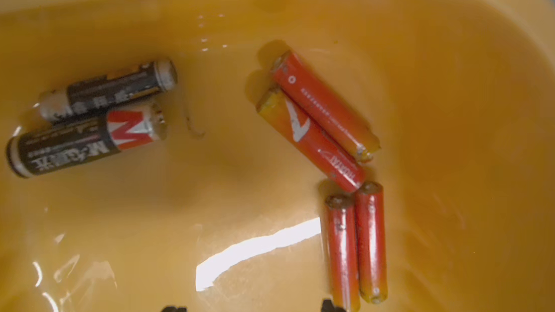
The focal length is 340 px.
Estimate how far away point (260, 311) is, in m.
0.131
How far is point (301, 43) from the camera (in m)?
0.106
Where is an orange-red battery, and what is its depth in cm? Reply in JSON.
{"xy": [301, 84], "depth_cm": 10.4}
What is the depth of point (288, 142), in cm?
11.3
